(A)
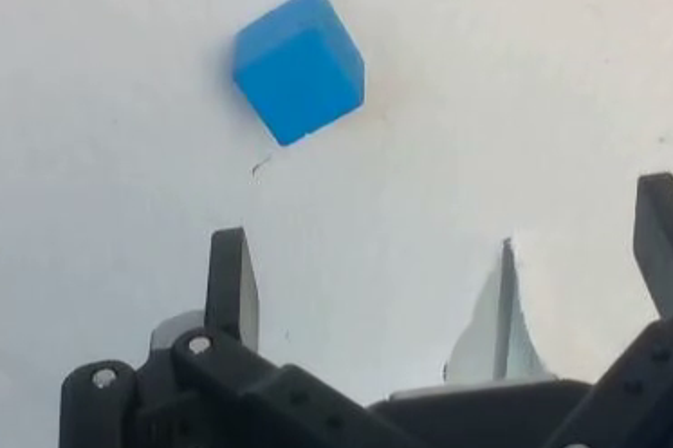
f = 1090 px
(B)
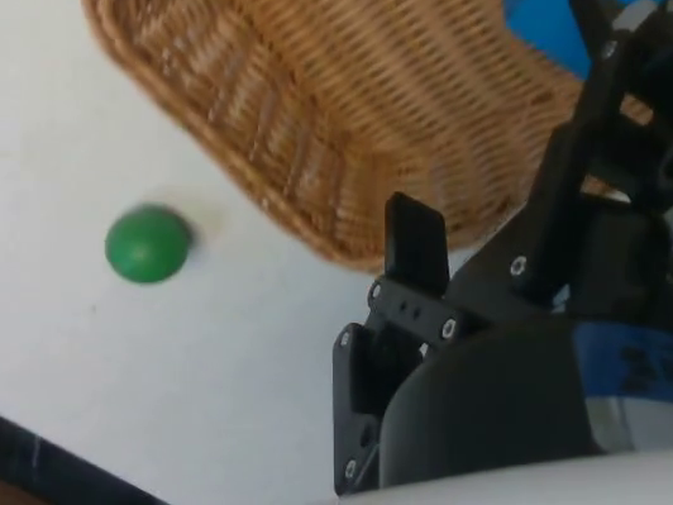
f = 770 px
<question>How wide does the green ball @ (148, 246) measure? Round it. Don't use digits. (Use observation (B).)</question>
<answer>four centimetres</answer>
